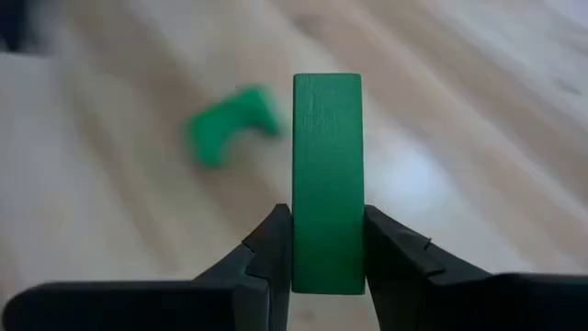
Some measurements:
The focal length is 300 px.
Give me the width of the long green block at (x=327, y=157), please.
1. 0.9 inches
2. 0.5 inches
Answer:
1
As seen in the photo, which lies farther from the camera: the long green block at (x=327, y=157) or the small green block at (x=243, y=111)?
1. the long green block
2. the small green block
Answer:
2
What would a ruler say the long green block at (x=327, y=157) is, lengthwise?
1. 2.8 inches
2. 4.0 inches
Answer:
1
